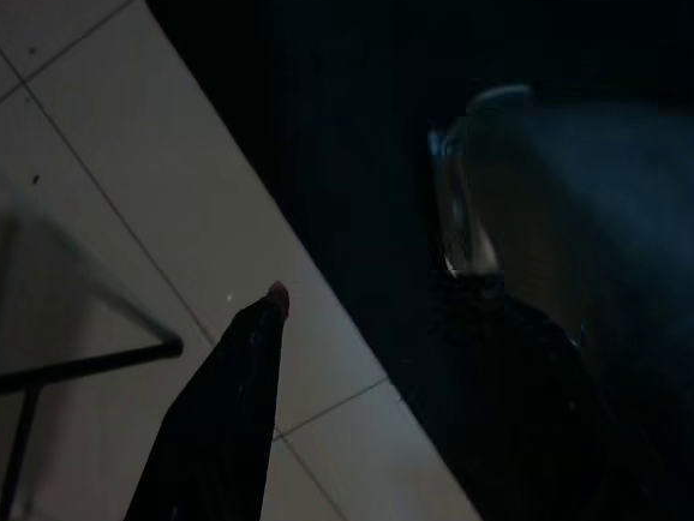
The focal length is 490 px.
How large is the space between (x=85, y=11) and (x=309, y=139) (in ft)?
1.027

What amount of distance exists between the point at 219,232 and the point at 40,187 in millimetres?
245

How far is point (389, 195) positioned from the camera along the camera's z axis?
541 millimetres

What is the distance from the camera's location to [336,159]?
548mm

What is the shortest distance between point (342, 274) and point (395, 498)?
31.9cm

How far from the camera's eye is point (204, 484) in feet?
0.211

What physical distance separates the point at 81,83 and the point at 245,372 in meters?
0.649

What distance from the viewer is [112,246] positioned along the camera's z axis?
641 mm

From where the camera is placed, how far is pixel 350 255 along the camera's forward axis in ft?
1.869

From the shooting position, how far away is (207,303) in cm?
63.5

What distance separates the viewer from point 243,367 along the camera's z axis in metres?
0.078

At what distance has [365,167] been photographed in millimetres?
539

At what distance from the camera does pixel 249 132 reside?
0.569m

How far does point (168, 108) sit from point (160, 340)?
30.0 centimetres

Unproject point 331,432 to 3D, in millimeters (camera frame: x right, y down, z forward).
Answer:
(-19, 226, 649)

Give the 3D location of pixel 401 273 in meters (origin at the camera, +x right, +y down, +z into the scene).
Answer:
(0.063, 0.014, 0.564)

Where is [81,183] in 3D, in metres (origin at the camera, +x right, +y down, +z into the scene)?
(-0.339, -0.099, 0.626)

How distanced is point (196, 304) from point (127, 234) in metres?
0.125
